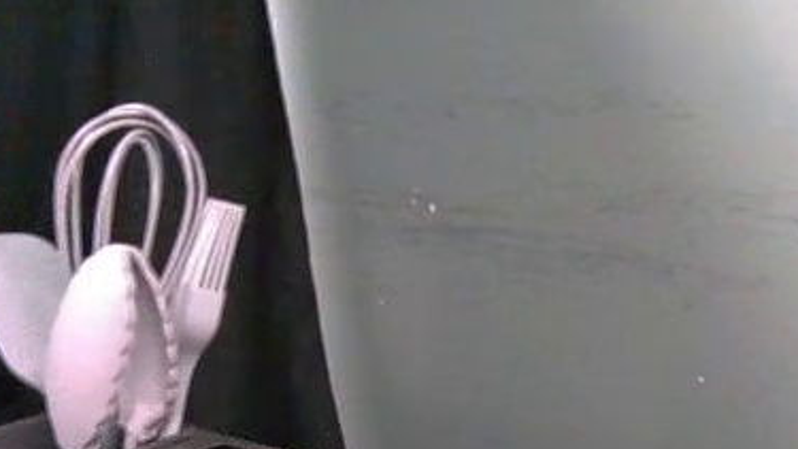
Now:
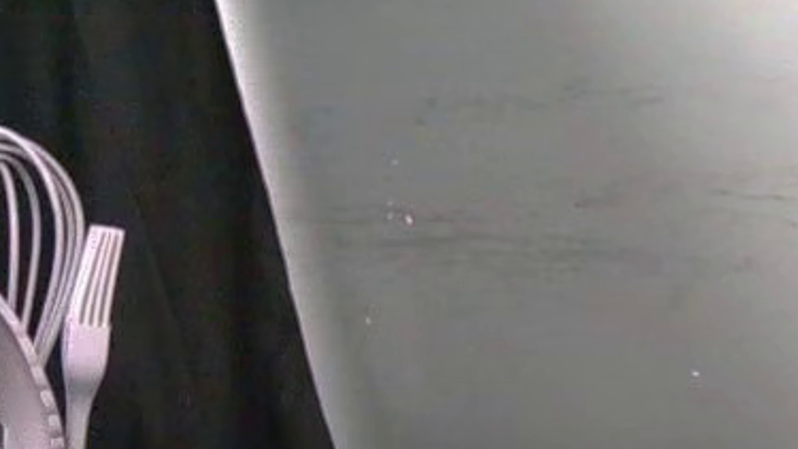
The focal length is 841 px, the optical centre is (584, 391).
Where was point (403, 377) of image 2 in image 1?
[411, 360]
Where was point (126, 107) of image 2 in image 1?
[166, 75]
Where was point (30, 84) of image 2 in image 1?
[76, 45]
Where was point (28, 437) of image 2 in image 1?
[143, 387]
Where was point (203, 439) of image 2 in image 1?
[211, 405]
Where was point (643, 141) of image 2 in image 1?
[670, 154]
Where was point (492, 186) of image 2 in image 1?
[518, 183]
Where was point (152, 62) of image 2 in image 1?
[194, 34]
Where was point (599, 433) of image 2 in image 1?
[600, 429]
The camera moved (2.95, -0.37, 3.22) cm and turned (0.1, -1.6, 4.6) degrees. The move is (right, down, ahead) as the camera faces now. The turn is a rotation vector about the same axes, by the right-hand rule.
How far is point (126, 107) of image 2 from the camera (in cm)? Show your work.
Same point in image 1: (166, 75)
Lens distortion: small
With the camera's turn undone = (166, 75) rotated by (-0.1, 1.6, -4.6) degrees = (172, 114)
Disparity in x = 172 - 126 = 46 px
Pixels from centre = 172 - 584 = -412 px
Depth = (focal length * move right - pixels from centre * move ahead) / disparity = (841 * 2.95 - (-412) * 3.22) / 46 = (2480.95 - (-1326.64)) / 46 = 3807.59 / 46 = 82.8 cm
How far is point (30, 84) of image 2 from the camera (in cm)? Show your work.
Same point in image 1: (76, 45)
Lens distortion: small
With the camera's turn undone = (76, 45) rotated by (-0.1, 1.6, -4.6) degrees = (82, 93)
Disparity in x = 82 - 30 = 52 px
Pixels from centre = 82 - 584 = -502 px
Depth = (focal length * move right - pixels from centre * move ahead) / disparity = (841 * 2.95 - (-502) * 3.22) / 52 = (2480.95 - (-1616.44)) / 52 = 4097.39 / 52 = 78.8 cm
